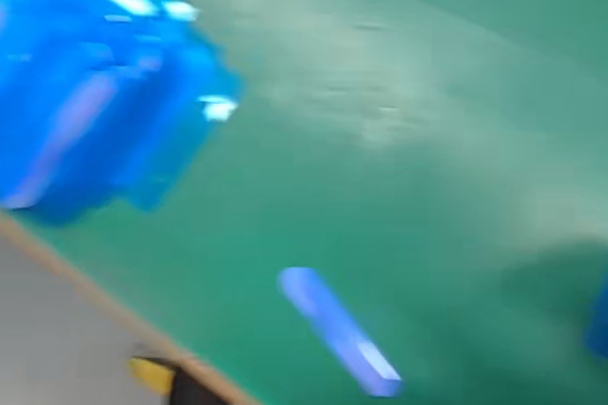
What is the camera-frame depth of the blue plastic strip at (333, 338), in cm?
21.8
